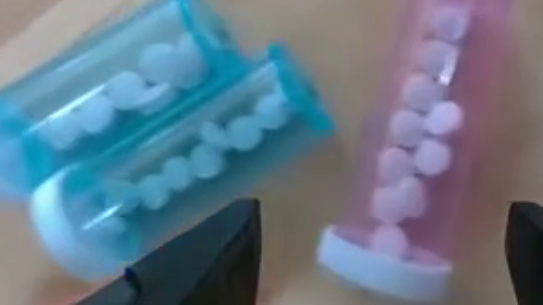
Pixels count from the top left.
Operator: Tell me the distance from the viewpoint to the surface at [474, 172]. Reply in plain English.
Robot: That's 12.8 centimeters.
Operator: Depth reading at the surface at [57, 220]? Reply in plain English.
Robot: Depth: 13.7 centimeters.
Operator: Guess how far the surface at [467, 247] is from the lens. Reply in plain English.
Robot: Around 12.9 centimeters.
